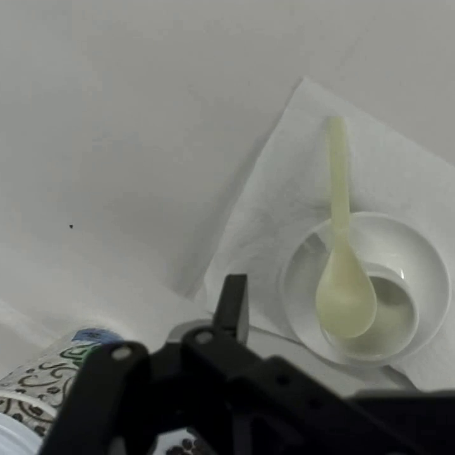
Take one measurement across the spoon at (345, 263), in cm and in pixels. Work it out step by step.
Actual size ≈ 13.8 cm
Edges: (345, 131), (345, 337)
Apparent size = 337 − 131 = 206 px
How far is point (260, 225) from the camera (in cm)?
33.5
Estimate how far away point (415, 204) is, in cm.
32.4
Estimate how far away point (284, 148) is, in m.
0.32
